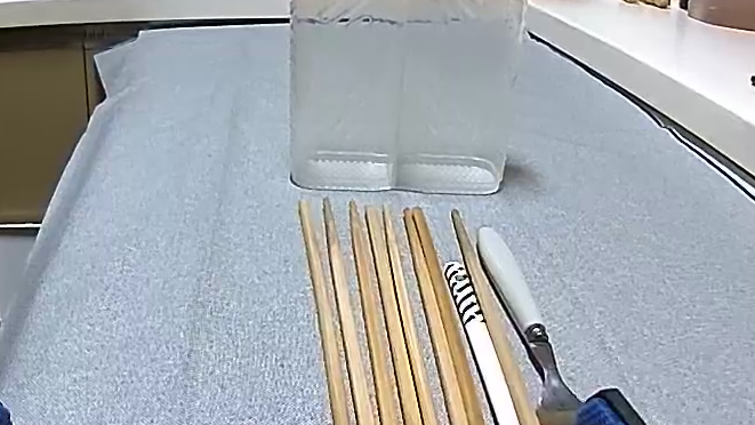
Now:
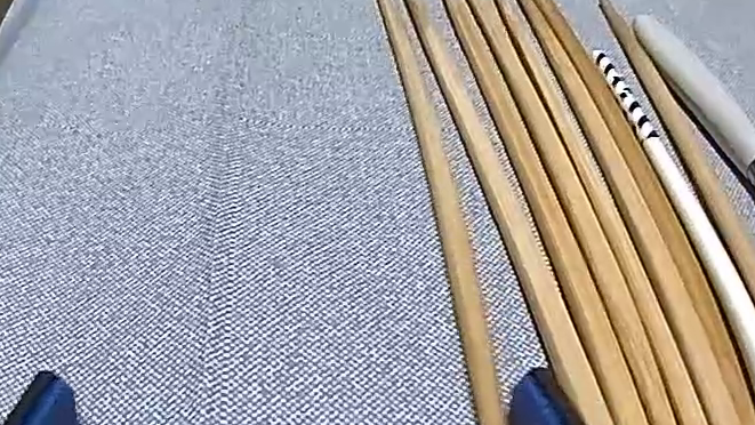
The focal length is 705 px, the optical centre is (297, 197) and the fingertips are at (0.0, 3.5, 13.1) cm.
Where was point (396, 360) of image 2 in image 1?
out of view
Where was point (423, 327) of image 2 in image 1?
[309, 424]
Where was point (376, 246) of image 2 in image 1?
[280, 381]
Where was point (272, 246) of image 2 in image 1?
[220, 378]
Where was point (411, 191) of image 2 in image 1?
[305, 352]
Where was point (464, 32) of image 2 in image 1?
[357, 248]
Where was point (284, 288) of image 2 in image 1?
[227, 400]
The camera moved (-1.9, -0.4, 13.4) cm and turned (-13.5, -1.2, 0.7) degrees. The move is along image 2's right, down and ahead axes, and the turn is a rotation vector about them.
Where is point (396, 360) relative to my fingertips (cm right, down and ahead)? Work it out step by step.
Same point in image 1: out of view, so can't triangulate
Estimated depth: about 13.2 cm
Right of the camera = (x - centre x) * depth / focal length = (396 - 297) * 13.2 / 705 = 1.9 cm
Down from the camera = (y - centre y) * depth / focal length = (360 - 197) * 13.2 / 705 = 3.1 cm
From the fingertips = (right, down, depth) - fingertips = (1.9, 3.1, 13.2) - (0.0, 3.5, 13.1) = (1.9, -0.4, 0.1) cm
Between the fingers? yes
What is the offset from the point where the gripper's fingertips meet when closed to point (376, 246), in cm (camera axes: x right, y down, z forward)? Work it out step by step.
Same point in image 1: (280, 381)
Lens distortion: small
With the camera's turn undone = (280, 381) rotated by (13.5, 1.2, -0.7) degrees = (296, 211)
Shift in x = 296 - 376 = -80 px
Pixels from centre = 296 - 297 = -1 px
Depth = (focal length * move right - pixels from centre * move ahead) / shift = (705 * (-1.9) - (-1) * 13.4) / (-80) = (-1339.5 - (-13.4)) / (-80) = -1326.1 / (-80) = 16.6 cm
Right of the camera = (x - centre x) * depth / focal length = (376 - 297) * 16.6 / 705 = 1.9 cm
Down from the camera = (y - centre y) * depth / focal length = (246 - 197) * 16.6 / 705 = 1.2 cm
From the fingertips = (right, down, depth) - fingertips = (1.9, 1.2, 16.6) - (0.0, 3.5, 13.1) = (1.9, -2.3, 3.5) cm
Between the fingers? no
